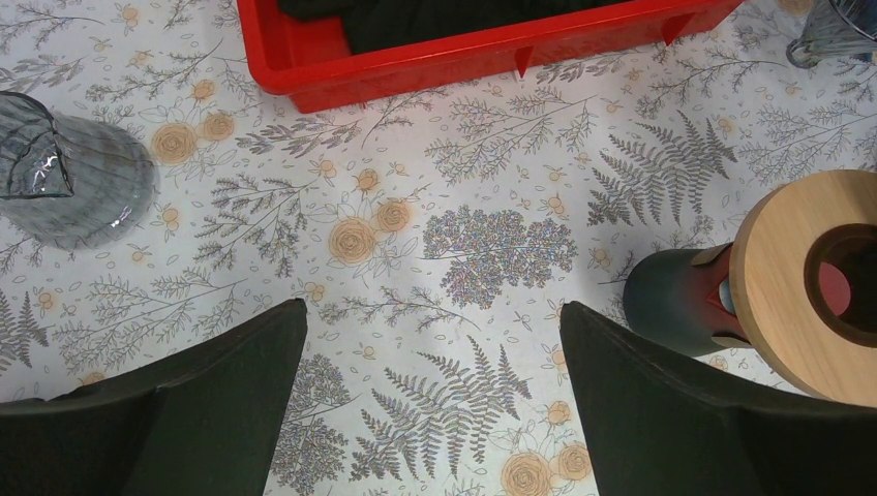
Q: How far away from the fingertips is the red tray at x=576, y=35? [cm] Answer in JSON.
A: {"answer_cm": 29.3}
